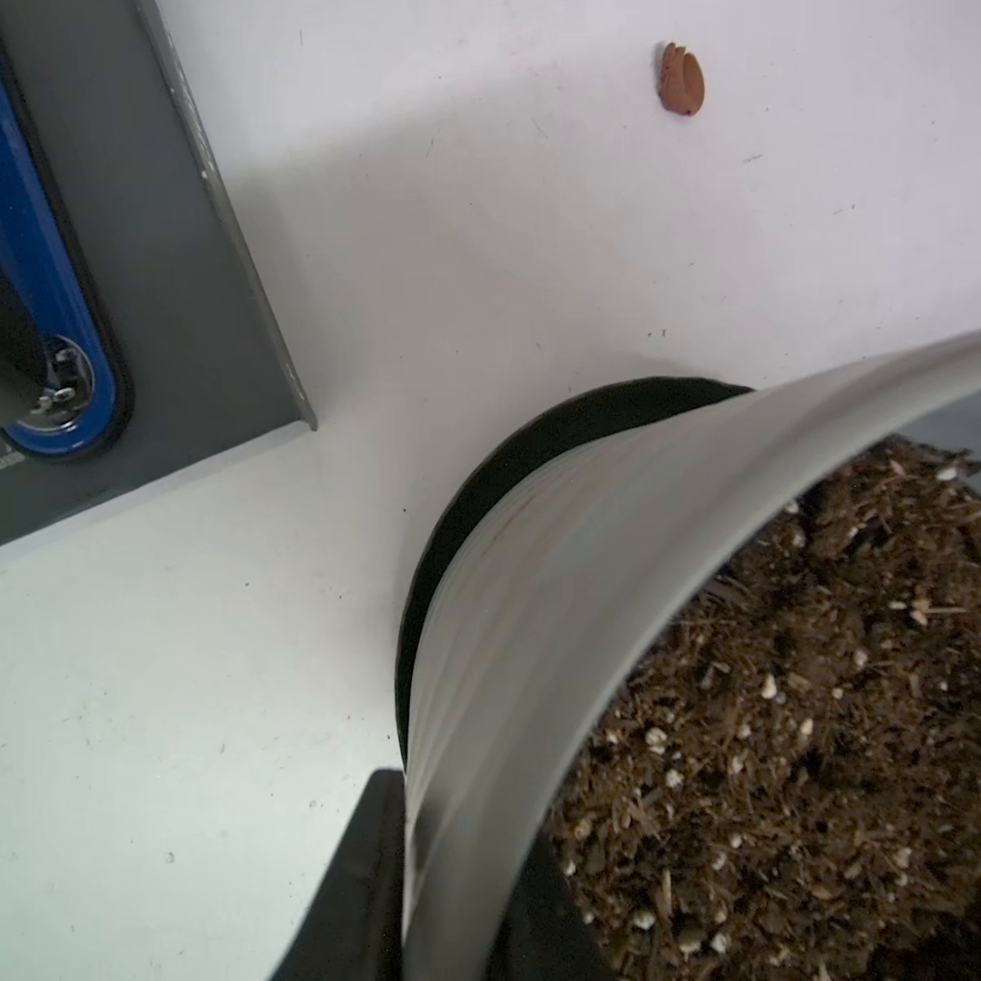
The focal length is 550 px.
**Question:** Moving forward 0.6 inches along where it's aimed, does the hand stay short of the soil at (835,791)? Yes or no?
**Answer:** yes

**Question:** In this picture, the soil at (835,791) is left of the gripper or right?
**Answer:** right

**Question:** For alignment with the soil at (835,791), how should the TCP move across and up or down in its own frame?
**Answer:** right by 3.9 inches, down by 1.7 inches

